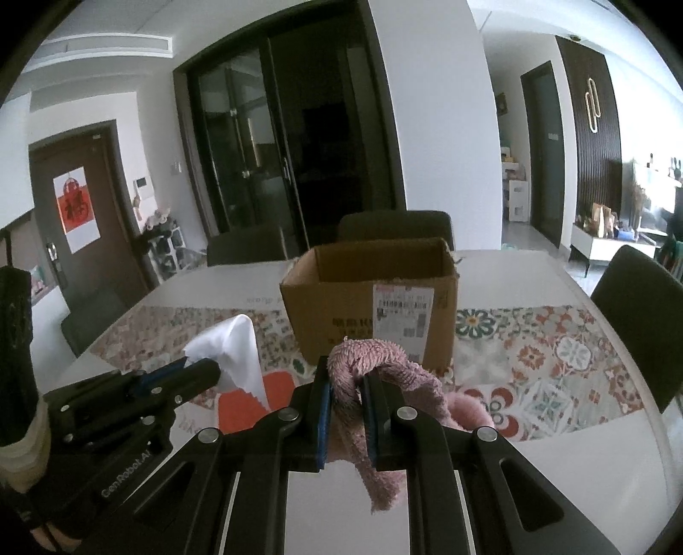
How far does the box at pixel [372, 295] lie from the point of view of this shot? (in mm) Tell me briefly.
Answer: I'd say 324 millimetres.
Which one is closer to the lens, the white cloth at pixel [239, 354] or the spot at [160, 422], in this image? Tell me briefly.
Answer: The spot at [160, 422] sits closer.
Length of the straight line joining the white cloth at pixel [239, 354] and the box at pixel [372, 295]? (in mm) Tell me briefly.
Answer: Approximately 193 millimetres.
what's the real distance the spot at [226, 252] to the spot at [147, 242]
(in mm) Tell me briefly.
Answer: Roughly 1523 millimetres in a straight line.
camera to the spot at [226, 252] longer than camera to the spot at [529, 152]? Write 1 for yes and 0 for no.
Answer: 0
How far from the camera would you say the spot at [346, 428] is? (in mm) Tell me briefly.
Answer: Looks like 106 millimetres.
